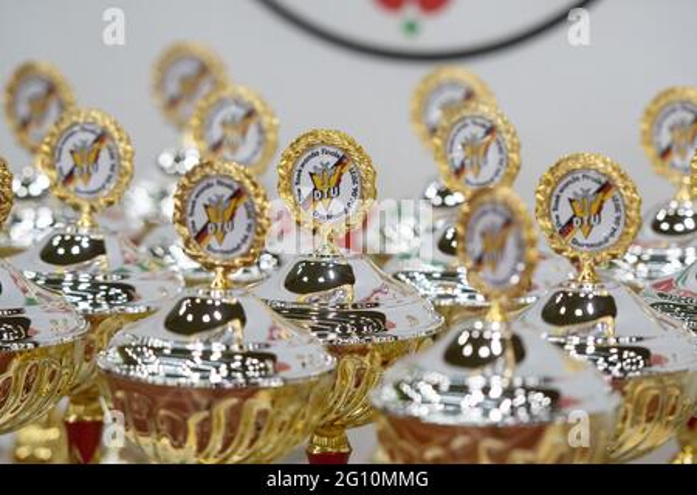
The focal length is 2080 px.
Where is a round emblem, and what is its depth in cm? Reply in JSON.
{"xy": [220, 215], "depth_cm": 119.2}
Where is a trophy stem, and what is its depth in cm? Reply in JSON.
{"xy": [84, 426], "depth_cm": 144.3}
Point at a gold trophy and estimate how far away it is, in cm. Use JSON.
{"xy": [92, 254], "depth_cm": 141.1}
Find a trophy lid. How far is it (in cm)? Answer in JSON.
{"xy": [494, 342], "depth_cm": 107.6}
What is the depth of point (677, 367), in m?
1.206
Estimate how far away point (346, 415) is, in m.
1.302
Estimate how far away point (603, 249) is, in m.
1.237
